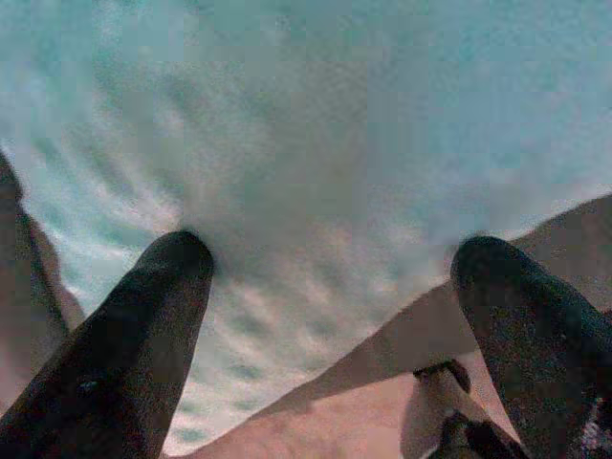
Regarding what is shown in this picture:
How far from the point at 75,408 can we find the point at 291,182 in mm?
56

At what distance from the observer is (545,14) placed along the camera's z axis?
75mm

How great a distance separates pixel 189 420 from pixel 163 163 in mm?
88

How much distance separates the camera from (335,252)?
0.095m

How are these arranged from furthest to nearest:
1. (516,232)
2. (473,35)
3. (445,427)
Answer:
1. (445,427)
2. (516,232)
3. (473,35)

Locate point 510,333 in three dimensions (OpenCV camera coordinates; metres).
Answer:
(0.040, 0.021, 0.077)

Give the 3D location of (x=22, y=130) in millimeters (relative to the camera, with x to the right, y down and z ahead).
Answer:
(-69, -24, 93)

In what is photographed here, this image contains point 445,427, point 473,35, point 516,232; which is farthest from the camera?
point 445,427

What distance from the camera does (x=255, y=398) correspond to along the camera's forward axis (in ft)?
0.413

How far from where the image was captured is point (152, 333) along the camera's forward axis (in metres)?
0.063

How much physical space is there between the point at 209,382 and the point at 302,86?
90 millimetres

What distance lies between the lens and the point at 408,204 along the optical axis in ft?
0.293

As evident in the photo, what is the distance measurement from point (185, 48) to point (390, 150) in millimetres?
46

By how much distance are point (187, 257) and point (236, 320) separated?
31 mm

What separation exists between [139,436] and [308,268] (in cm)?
5.1

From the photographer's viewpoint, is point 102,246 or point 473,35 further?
point 102,246

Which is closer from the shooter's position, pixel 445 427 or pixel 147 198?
pixel 147 198

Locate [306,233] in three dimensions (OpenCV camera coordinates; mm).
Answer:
(0, 1, 93)

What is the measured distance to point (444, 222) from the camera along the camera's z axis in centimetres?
9.3

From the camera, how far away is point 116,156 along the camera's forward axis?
88 mm

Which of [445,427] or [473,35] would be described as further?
[445,427]

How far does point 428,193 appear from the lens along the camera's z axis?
8.8cm

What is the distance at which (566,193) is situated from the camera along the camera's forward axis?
9.6 cm
